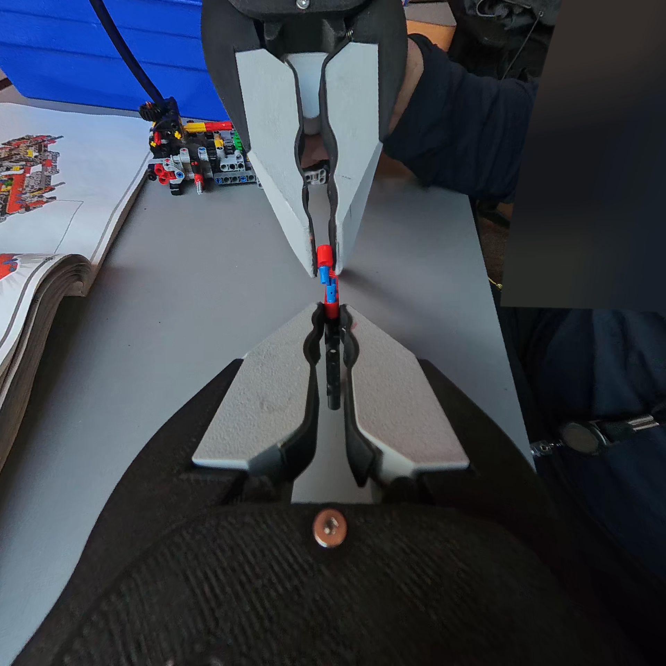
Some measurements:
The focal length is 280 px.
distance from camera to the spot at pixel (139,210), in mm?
Its depth is about 254 mm.
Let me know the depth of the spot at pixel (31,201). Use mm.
Roughly 238 mm.
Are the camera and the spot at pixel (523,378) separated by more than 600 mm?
no
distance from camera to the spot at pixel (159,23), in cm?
Around 27.4 cm.
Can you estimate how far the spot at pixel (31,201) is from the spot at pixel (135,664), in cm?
Roughly 34.3 cm.
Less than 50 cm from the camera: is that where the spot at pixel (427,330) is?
yes
